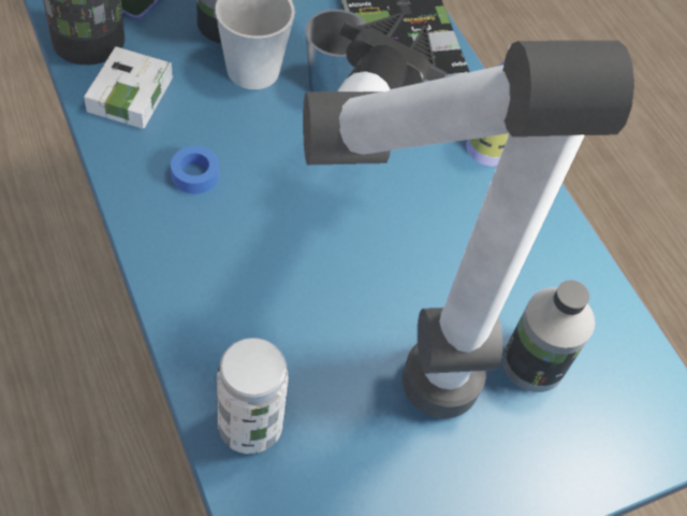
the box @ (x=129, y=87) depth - 1.108 meters
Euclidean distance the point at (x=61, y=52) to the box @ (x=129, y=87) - 0.111 meters
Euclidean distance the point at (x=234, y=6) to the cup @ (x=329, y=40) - 0.118 meters
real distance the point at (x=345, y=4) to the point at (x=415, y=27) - 0.101 meters
